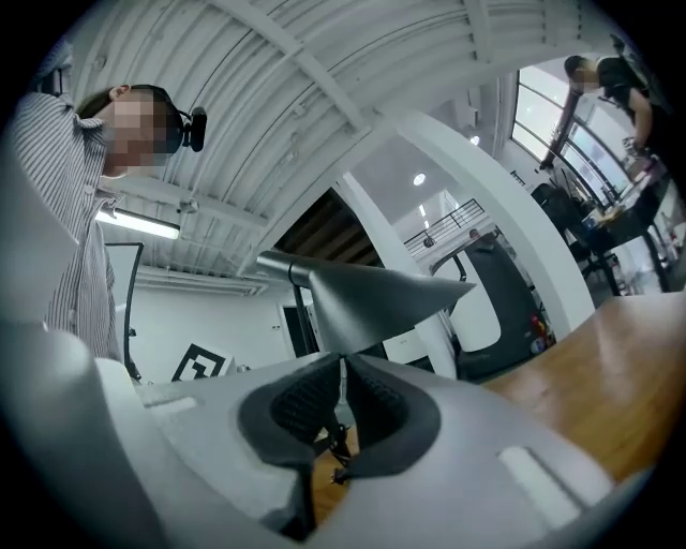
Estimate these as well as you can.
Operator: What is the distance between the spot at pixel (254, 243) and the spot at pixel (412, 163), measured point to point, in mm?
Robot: 5241 mm
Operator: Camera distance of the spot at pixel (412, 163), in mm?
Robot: 4451 mm
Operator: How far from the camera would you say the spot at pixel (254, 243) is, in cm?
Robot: 215.1 cm
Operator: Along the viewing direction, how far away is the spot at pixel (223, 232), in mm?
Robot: 1980 mm
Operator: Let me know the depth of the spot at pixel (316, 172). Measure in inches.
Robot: 62.4 in
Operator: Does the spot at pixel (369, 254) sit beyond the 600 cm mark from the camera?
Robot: no
